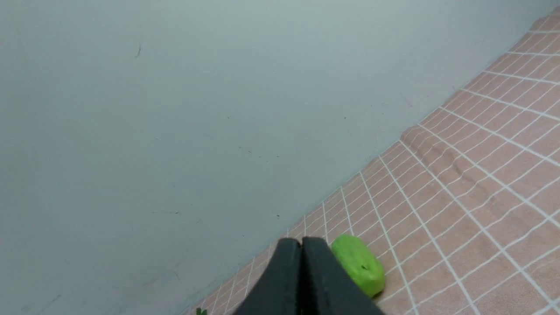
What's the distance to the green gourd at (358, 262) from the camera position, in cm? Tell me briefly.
Relative to the camera, the green gourd at (358, 262) sits at a depth of 45.7 centimeters.

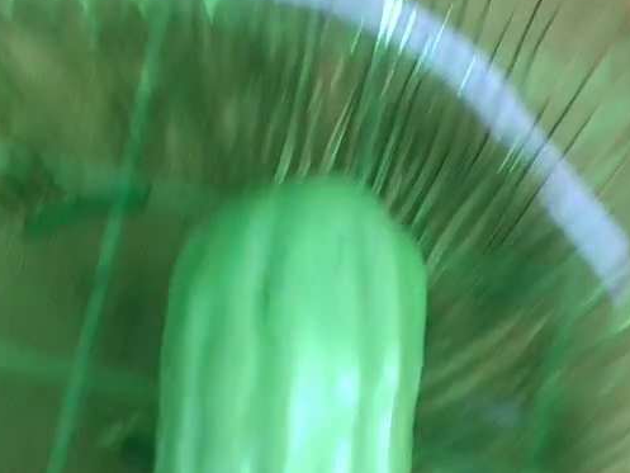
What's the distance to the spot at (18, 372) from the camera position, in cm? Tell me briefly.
Relative to the camera, the spot at (18, 372) sits at a depth of 22.4 centimeters.

